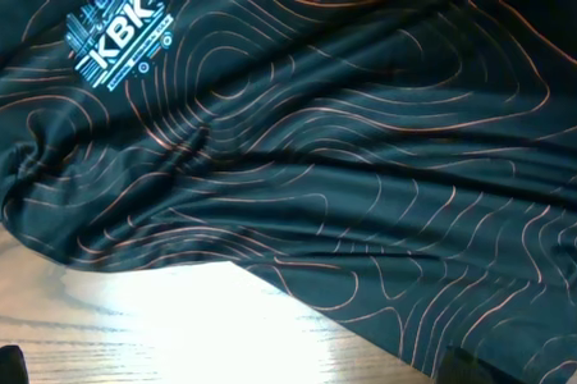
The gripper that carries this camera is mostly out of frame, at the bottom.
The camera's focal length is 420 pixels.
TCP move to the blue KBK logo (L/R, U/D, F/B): 7 cm to the left, then 7 cm up, then 22 cm forward
